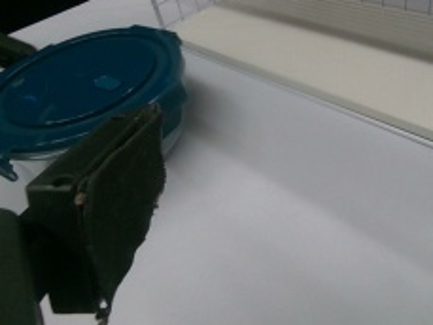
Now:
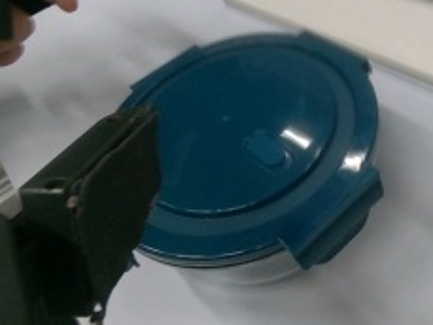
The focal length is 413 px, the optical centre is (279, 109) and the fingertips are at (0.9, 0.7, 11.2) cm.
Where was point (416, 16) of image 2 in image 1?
[333, 52]
